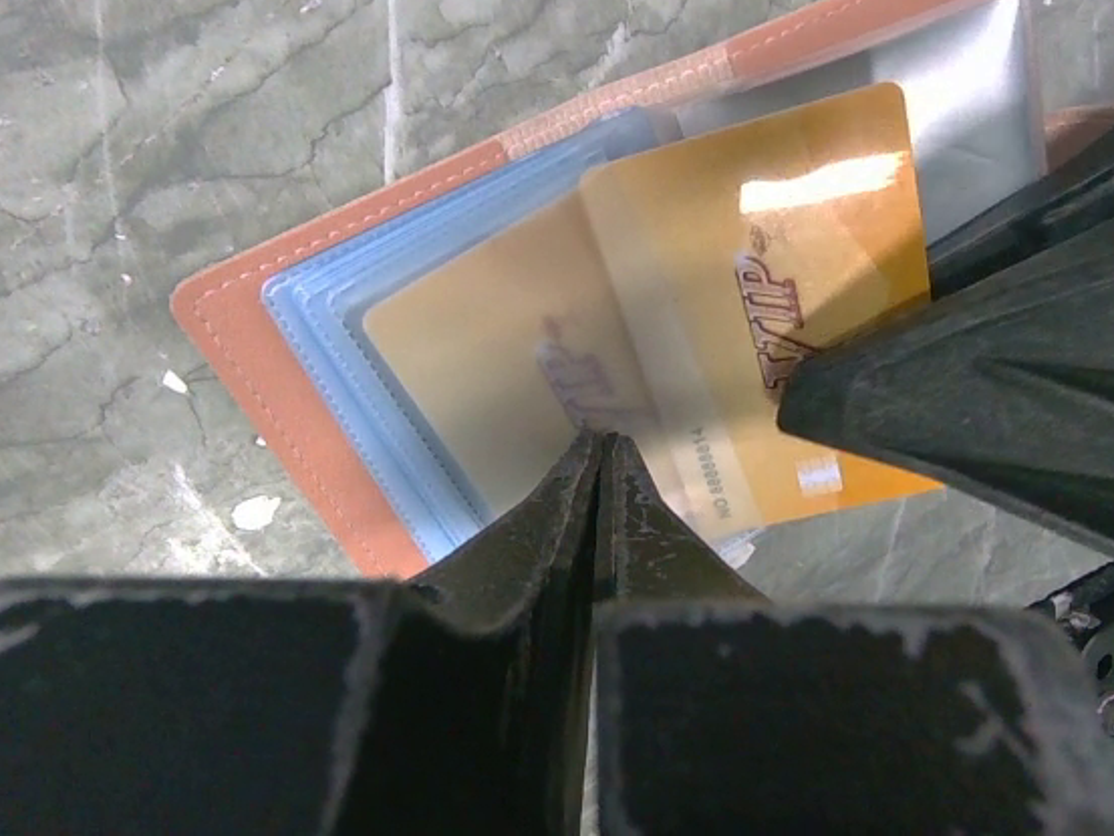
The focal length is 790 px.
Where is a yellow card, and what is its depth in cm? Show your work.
Pixel: (754, 240)
Edge pixels: (635, 351), (927, 281)
Span in the image = sqrt((927 - 635)**2 + (351 - 281)**2) = 300 px
Real span ~ 5.2 cm
Distance from the camera = focal length * real span / span in the image = 790 * 5.2 / 300 = 13.7 cm
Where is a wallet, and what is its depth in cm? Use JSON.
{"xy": [218, 307], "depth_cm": 13.0}
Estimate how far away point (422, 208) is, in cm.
13.1
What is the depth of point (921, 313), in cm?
13.0
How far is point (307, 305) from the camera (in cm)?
13.0
